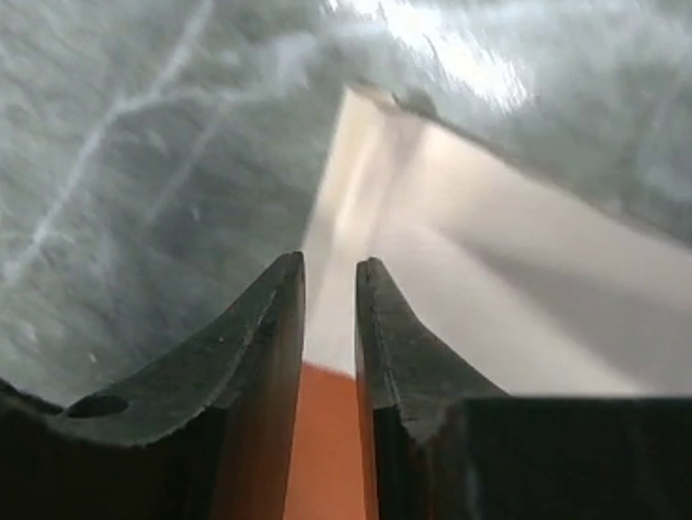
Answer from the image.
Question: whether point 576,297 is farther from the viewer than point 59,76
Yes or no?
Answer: No

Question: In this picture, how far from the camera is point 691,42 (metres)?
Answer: 0.131

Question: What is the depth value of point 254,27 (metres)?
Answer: 0.180

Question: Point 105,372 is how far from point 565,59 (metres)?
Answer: 0.200

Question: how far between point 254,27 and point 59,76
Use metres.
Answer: 0.080

